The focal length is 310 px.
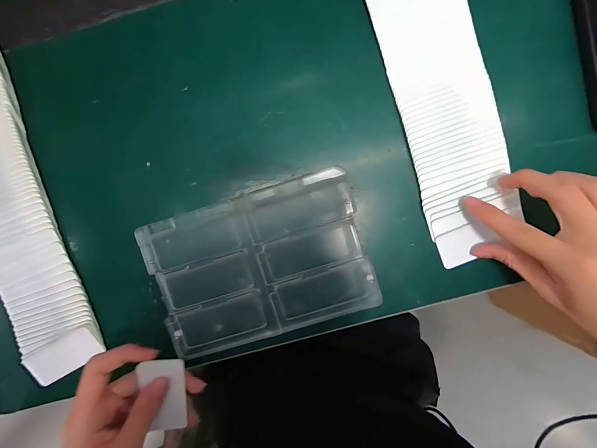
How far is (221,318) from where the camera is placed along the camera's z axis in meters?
0.296

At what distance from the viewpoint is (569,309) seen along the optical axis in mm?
230

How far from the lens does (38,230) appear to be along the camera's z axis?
0.289m

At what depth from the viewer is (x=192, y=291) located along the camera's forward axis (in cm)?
28.9

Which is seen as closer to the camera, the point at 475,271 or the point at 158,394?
the point at 158,394

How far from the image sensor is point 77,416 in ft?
0.743

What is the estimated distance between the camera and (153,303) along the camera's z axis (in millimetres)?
304

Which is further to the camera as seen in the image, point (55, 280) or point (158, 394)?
point (55, 280)

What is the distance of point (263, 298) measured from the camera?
0.941 feet

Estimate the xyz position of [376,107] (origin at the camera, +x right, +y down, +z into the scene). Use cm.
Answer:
(7.2, -10.8, 28.4)

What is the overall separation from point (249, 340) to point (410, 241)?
0.602ft

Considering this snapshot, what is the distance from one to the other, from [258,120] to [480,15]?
9.16 inches

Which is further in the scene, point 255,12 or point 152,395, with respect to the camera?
point 255,12

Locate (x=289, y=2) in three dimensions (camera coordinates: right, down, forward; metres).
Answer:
(-0.008, -0.202, 0.279)

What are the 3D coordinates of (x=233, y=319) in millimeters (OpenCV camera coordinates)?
(-64, 93, 298)

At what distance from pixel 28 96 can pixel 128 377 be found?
11.24 inches

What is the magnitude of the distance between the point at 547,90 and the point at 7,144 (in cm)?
50.2

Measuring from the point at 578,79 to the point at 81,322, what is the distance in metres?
0.522

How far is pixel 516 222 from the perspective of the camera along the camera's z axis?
0.784 ft

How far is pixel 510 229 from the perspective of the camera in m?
0.243

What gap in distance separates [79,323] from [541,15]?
0.524 metres
